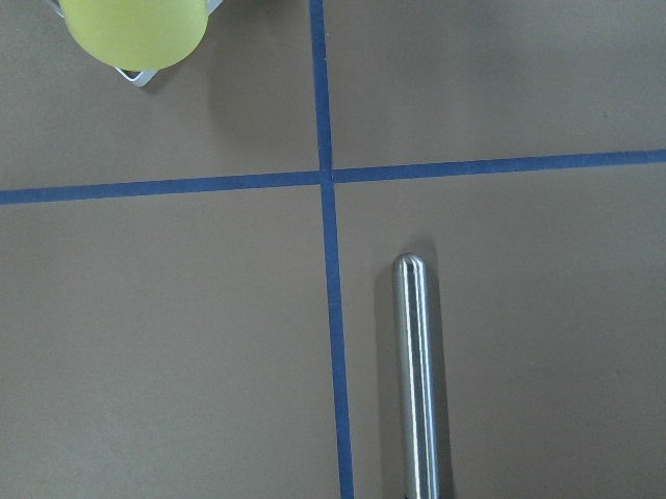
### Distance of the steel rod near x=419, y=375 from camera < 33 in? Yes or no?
Yes.

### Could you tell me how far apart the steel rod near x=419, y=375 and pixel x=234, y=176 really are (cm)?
Approx. 20 cm.

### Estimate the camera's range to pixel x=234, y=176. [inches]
Approx. 14 in.

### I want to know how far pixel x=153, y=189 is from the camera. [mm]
Approx. 348 mm.

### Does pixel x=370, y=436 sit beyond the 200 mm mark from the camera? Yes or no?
Yes.

